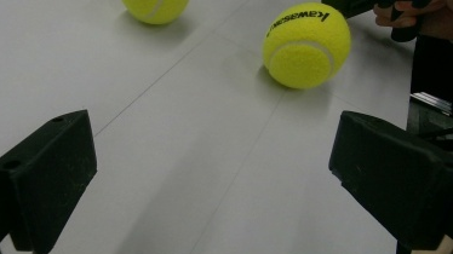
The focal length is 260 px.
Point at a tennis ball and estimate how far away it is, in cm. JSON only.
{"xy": [308, 40], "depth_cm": 18.7}
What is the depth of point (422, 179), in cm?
6.4
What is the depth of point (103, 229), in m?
0.141
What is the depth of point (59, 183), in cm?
7.1
